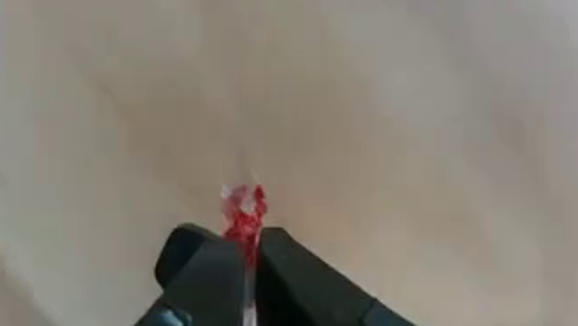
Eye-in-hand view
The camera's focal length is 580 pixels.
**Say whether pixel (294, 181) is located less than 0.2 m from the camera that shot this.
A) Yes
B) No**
A

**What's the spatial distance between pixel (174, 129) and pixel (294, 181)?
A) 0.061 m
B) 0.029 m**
B

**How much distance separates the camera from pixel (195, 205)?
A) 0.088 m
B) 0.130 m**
B

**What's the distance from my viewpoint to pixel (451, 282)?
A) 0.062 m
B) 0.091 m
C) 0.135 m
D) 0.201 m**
C

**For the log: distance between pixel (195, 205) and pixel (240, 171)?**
0.013 m

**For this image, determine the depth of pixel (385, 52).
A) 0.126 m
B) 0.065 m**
A

